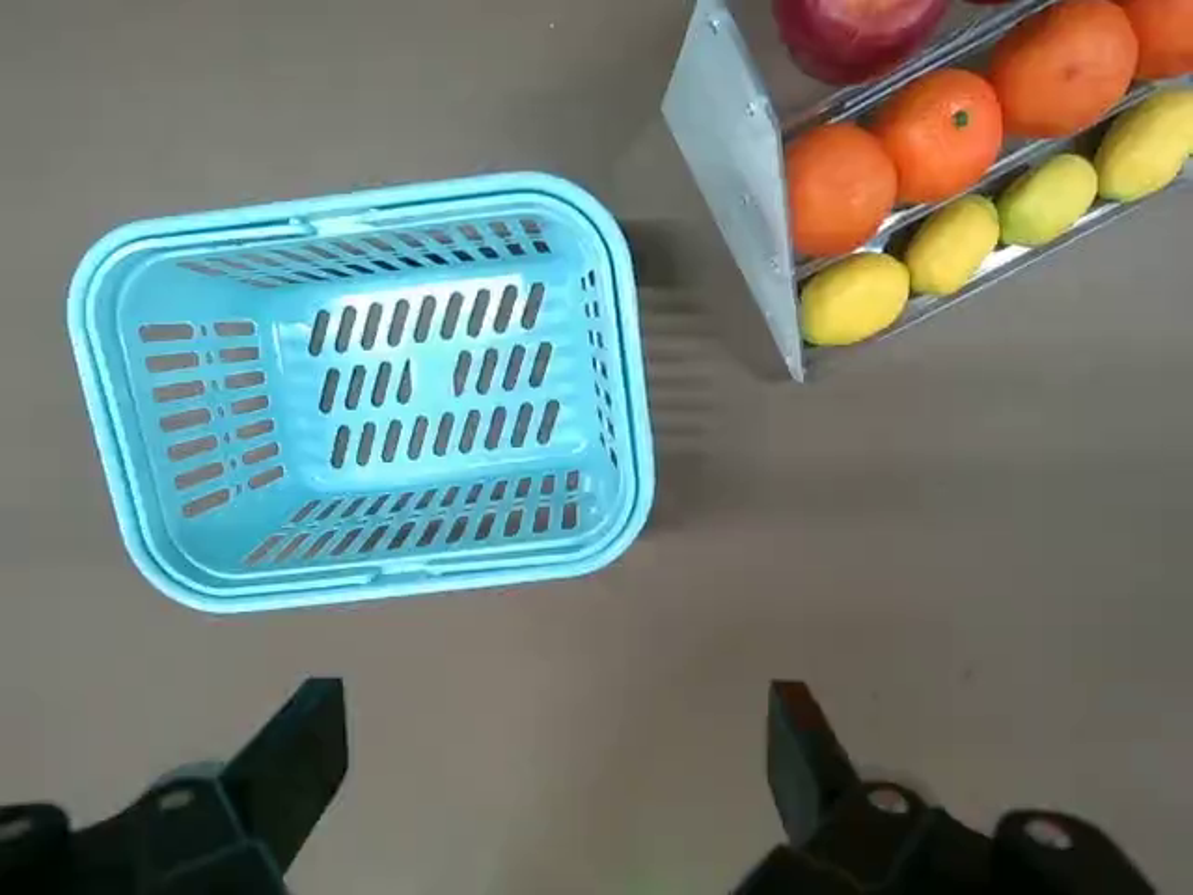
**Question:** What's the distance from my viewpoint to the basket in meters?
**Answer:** 0.415

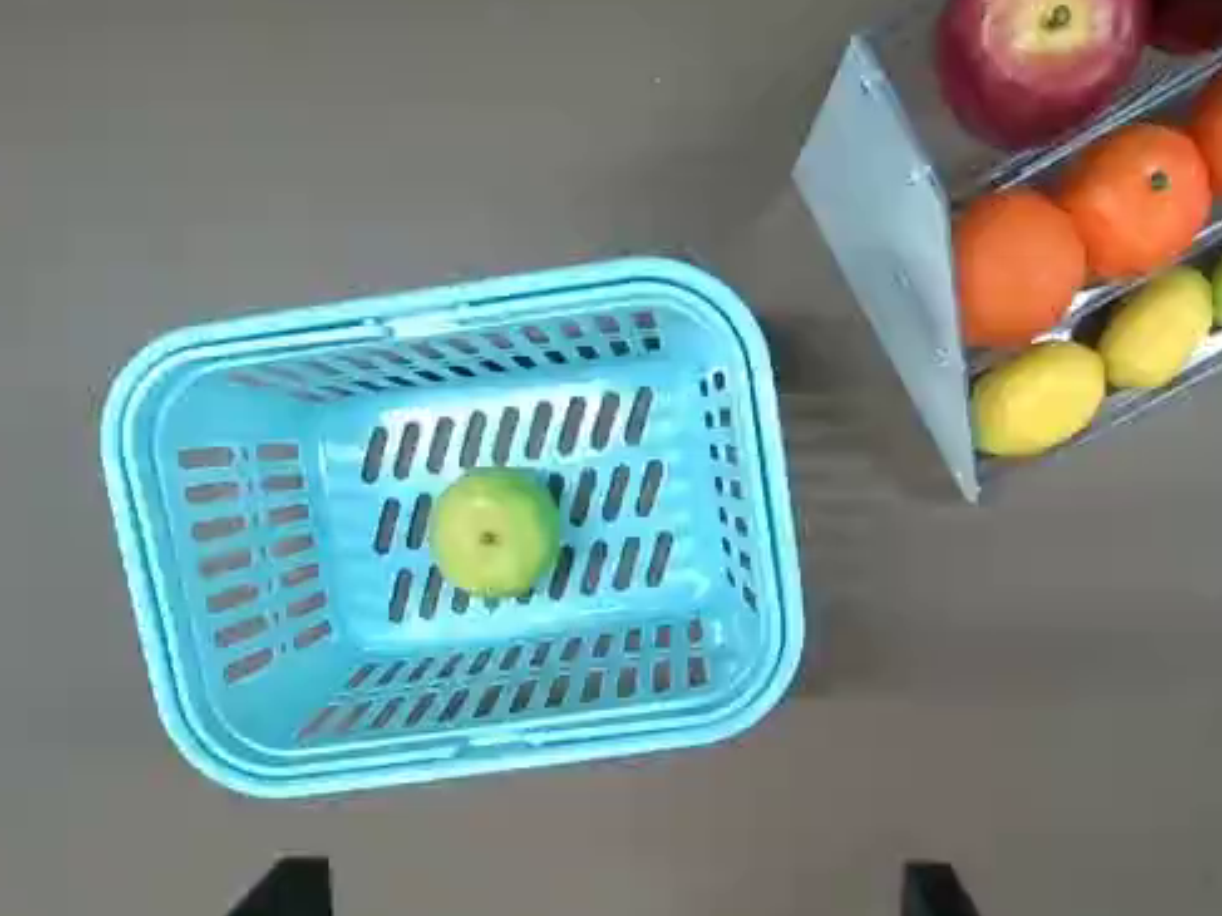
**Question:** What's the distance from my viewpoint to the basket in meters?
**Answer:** 0.494

